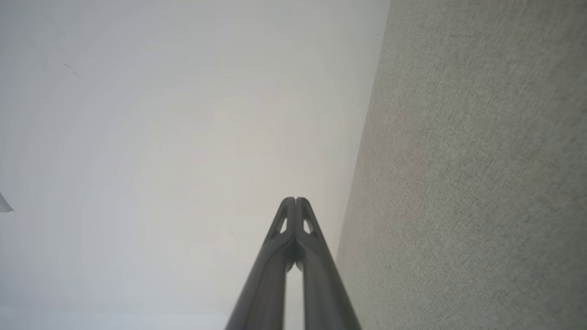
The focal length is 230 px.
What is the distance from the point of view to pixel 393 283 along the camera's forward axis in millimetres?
271

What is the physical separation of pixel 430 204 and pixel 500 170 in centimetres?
7.4

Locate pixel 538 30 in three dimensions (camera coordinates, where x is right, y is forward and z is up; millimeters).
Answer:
(129, 109, 72)

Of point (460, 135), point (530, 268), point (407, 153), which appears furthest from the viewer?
point (407, 153)

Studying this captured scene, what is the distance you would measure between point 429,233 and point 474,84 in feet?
0.42

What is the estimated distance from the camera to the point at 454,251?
17.3 centimetres

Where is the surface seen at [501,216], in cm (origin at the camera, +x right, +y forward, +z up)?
(13.0, 13.5, -3.1)

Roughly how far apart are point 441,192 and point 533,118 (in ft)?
0.29

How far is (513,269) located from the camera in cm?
12.8

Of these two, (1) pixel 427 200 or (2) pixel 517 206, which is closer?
(2) pixel 517 206

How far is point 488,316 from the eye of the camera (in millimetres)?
143

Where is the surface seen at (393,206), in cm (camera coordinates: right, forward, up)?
(12.3, 27.4, -4.9)

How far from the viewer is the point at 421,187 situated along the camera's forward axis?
0.710 ft

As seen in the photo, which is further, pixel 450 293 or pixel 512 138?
pixel 450 293

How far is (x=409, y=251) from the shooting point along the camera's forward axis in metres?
0.24

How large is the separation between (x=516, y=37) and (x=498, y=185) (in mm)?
88

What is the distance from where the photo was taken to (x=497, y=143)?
137 mm

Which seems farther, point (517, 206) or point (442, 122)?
point (442, 122)

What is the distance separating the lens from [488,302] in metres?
0.14

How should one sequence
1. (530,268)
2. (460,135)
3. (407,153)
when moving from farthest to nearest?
1. (407,153)
2. (460,135)
3. (530,268)

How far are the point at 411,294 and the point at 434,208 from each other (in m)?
0.10

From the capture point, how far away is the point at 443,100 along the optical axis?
0.611 feet

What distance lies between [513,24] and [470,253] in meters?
0.15
